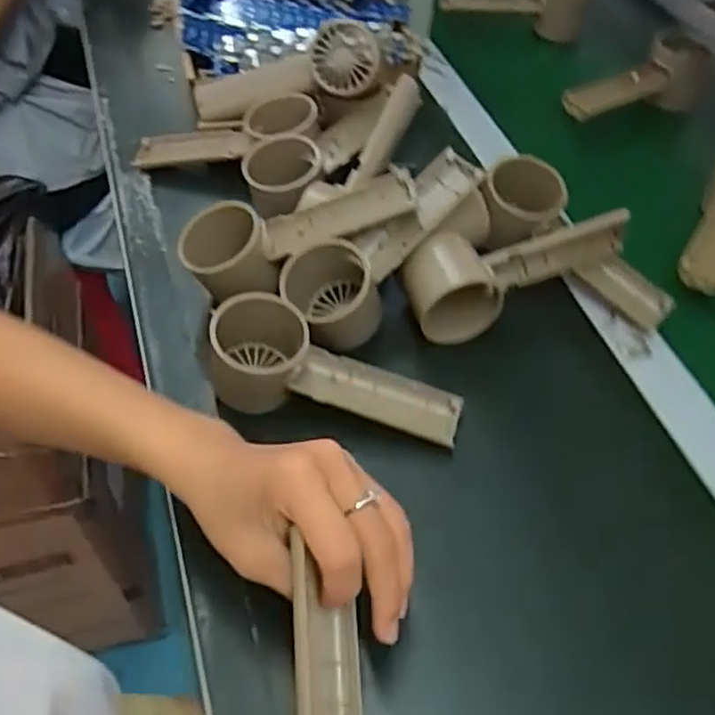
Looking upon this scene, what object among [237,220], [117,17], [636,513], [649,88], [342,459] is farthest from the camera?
[117,17]

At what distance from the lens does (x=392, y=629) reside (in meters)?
0.31

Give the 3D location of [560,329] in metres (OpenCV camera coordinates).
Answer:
(0.140, -0.020, 0.487)

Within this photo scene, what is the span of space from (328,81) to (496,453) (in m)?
0.32

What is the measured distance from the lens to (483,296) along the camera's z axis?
17.90 inches

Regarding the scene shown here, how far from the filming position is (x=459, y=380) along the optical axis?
48.2 cm

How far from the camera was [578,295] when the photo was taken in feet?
1.64

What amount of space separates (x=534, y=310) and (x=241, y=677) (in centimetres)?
30.2

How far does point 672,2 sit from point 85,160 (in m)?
0.76

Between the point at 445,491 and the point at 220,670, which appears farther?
the point at 445,491

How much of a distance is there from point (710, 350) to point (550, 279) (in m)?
0.30

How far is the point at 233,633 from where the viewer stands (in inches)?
14.36

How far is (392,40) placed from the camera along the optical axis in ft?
2.00

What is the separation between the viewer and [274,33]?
2.013ft

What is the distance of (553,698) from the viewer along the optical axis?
0.41 meters

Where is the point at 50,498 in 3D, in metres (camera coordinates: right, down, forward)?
(-0.312, 0.143, 0.717)

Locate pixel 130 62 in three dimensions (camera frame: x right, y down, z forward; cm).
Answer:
(-23.4, -30.3, 72.7)

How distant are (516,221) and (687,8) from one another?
0.56m

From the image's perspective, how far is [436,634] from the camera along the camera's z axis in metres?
0.44

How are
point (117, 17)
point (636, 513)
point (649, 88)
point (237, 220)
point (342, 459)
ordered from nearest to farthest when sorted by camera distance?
point (342, 459), point (636, 513), point (237, 220), point (649, 88), point (117, 17)

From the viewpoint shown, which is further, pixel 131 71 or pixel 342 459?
pixel 131 71

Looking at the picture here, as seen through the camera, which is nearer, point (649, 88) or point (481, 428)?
point (481, 428)

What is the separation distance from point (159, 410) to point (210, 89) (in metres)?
0.33
